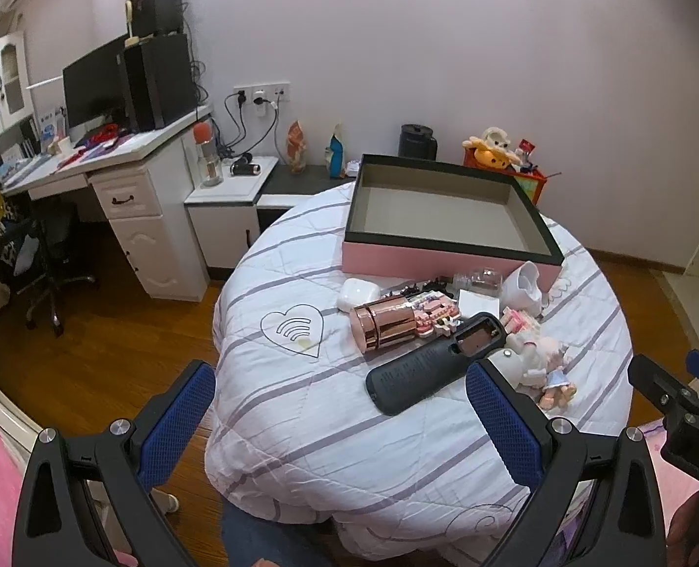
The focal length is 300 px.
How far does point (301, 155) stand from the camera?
3.860ft

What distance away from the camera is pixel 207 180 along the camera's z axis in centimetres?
106.4

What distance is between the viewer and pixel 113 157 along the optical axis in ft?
2.30

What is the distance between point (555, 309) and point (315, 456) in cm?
33.2

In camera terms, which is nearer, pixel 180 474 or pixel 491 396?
pixel 491 396

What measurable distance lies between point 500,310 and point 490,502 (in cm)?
20.8

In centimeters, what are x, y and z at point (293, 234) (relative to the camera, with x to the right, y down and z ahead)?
(-7.8, -6.8, 40.9)

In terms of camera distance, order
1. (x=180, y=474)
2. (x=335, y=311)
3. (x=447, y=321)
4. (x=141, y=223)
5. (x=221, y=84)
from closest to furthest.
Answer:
(x=447, y=321)
(x=335, y=311)
(x=180, y=474)
(x=141, y=223)
(x=221, y=84)

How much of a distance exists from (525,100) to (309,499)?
1.48 metres

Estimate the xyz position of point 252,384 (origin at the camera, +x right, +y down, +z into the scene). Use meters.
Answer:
(-0.089, 0.094, 0.260)

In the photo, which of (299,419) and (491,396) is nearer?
(491,396)

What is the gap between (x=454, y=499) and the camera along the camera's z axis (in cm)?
18.5

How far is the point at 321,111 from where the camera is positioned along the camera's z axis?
3.682 ft

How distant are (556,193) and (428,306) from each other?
4.931 ft

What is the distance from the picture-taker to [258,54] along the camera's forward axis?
0.93m

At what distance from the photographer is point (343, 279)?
356 mm

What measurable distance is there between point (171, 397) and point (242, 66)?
135.0 centimetres

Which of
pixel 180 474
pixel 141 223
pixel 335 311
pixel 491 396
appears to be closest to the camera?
pixel 491 396

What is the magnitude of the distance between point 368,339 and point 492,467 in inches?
6.41

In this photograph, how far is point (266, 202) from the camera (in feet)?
3.46

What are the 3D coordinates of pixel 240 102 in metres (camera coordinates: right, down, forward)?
(-0.464, -0.780, 1.074)

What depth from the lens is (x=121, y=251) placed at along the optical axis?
147.6 cm

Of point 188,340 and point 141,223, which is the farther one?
point 188,340
